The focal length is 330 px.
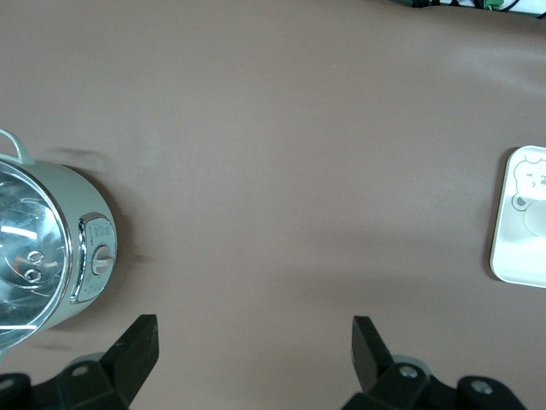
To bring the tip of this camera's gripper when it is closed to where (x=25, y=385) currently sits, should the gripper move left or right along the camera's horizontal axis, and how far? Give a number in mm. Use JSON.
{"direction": "left", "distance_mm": 65}

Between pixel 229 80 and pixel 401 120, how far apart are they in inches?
11.10

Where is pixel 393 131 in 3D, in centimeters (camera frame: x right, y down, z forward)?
(19.0, -12.3, 53.0)

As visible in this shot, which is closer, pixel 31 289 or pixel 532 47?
pixel 31 289

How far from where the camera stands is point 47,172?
0.433 meters

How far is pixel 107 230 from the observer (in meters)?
0.469

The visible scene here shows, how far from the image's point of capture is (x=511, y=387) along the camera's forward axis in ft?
1.775

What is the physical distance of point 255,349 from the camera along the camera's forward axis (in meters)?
0.537

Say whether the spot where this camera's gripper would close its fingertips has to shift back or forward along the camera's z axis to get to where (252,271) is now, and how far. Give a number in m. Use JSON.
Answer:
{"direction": "forward", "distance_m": 0.370}

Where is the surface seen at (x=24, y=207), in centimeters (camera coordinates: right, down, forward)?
(-35.0, -0.1, 45.6)

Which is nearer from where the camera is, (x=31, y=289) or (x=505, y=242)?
(x=31, y=289)

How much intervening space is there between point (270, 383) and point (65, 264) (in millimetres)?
359

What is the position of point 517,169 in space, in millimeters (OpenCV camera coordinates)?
(391, -63, 530)

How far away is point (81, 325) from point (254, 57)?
517 millimetres

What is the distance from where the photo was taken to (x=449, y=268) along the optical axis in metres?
0.536

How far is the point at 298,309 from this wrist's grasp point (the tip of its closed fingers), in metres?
0.388

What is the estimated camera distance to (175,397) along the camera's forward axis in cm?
53.8

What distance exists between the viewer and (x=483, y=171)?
1.747 ft

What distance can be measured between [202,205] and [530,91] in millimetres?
559

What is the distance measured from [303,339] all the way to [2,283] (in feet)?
1.478

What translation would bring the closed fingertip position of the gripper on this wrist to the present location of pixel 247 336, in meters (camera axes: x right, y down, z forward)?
(-0.035, 0.146, 0.373)

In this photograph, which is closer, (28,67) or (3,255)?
(3,255)

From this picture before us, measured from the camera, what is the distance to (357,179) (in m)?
0.532

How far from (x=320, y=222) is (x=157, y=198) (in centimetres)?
26.5

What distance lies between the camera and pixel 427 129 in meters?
0.530
